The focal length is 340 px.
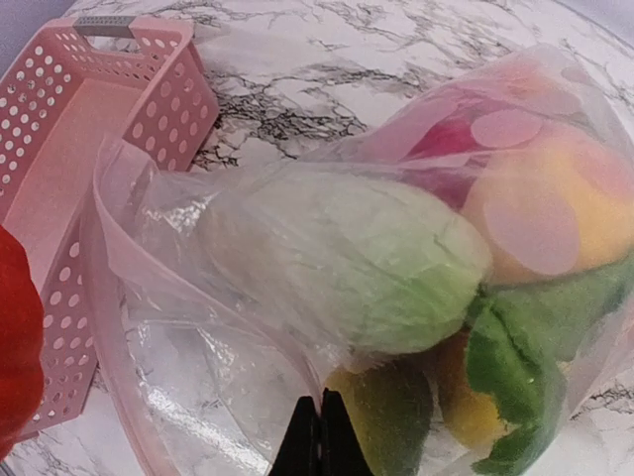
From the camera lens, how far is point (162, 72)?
161 mm

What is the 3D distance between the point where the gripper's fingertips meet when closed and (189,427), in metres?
0.142

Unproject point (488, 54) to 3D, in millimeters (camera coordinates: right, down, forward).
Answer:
(156, -157, 240)

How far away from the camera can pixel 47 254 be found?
0.234 metres

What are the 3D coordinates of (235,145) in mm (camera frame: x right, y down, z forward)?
(-54, -66, 240)

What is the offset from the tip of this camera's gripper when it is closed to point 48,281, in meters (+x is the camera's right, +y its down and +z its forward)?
(-0.138, -0.027, 0.046)

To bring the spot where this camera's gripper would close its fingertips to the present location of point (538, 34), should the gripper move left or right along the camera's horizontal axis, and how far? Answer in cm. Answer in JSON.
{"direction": "right", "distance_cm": 22.3}

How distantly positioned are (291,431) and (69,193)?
0.928 ft

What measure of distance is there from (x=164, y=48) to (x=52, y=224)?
7.13 inches

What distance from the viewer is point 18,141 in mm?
239

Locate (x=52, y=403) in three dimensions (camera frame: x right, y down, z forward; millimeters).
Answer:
(-169, 110, 161)

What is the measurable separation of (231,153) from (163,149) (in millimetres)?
54

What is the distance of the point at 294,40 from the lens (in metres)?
0.263

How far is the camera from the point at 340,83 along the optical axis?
24.4cm

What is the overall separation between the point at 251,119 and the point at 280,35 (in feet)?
0.309

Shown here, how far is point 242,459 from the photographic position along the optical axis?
0.594ft

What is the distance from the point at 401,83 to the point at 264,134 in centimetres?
11.3

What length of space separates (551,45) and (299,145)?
0.891 ft

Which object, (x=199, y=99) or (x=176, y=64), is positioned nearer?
(x=176, y=64)

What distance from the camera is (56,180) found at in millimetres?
253

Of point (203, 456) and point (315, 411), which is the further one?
point (203, 456)

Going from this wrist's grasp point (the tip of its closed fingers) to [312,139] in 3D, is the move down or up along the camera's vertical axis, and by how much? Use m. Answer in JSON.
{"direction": "up", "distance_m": 0.118}

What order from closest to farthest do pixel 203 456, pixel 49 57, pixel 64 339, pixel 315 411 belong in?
pixel 315 411 < pixel 64 339 < pixel 203 456 < pixel 49 57

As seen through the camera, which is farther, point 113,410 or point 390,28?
point 390,28

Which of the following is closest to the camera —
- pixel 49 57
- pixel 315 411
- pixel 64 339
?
pixel 315 411

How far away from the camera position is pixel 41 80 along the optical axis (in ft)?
0.775

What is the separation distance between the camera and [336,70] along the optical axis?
0.248 m
